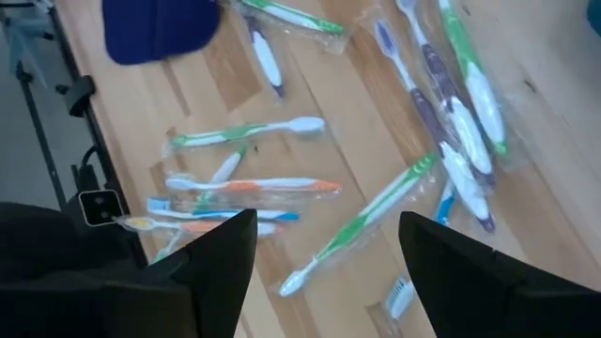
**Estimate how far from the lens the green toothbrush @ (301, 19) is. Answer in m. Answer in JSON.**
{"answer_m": 0.283}

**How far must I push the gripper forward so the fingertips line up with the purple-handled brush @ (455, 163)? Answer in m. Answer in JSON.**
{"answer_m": 0.113}

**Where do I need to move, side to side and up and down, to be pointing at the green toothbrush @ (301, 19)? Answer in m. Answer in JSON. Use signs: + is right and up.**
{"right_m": -0.010, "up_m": 0.088}

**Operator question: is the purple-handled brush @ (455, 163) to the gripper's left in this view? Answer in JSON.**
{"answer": false}

